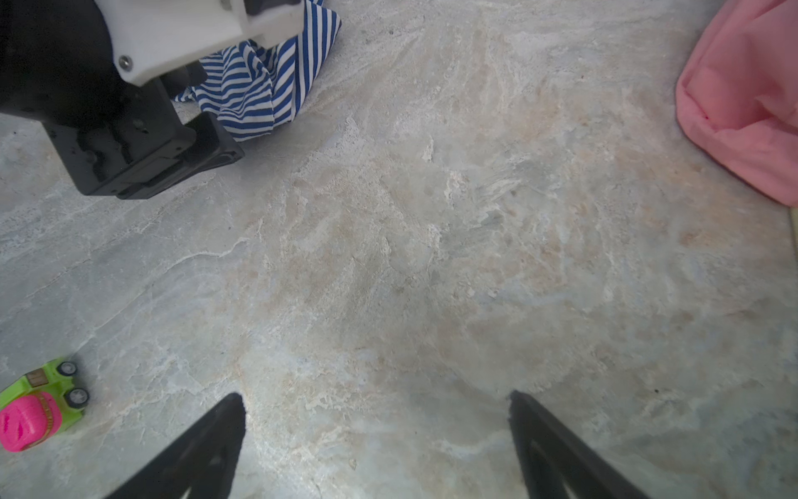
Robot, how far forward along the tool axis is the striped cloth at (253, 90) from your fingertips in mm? It's 222 millimeters.
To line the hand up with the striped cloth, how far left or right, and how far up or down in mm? Correction is 110 millimeters left and 92 millimeters up.
